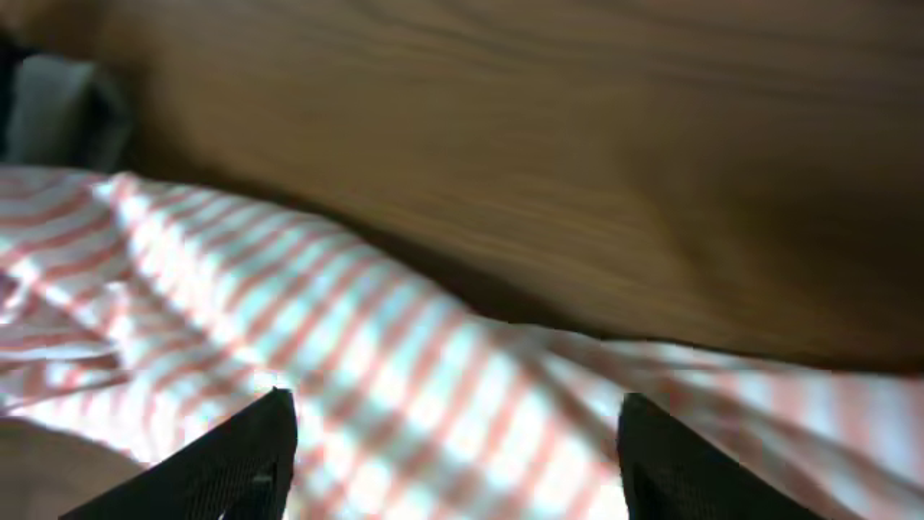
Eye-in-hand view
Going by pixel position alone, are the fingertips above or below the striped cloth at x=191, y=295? below
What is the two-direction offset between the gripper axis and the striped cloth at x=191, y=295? 166 millimeters to the left; 69 millimeters down
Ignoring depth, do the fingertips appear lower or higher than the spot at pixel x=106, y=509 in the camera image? higher
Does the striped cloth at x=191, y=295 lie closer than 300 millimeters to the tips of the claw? yes
